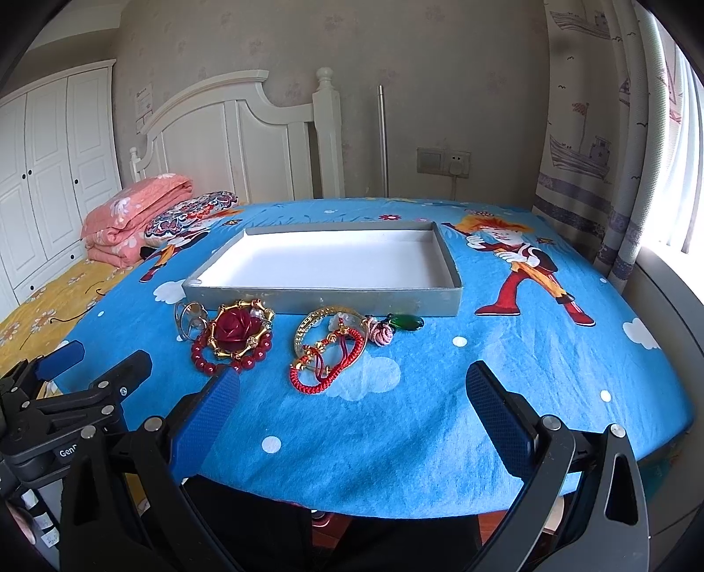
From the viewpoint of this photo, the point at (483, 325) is 232 millimeters away.
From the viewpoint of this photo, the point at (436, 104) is 696 millimeters away.
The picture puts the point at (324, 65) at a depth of 723 millimeters.
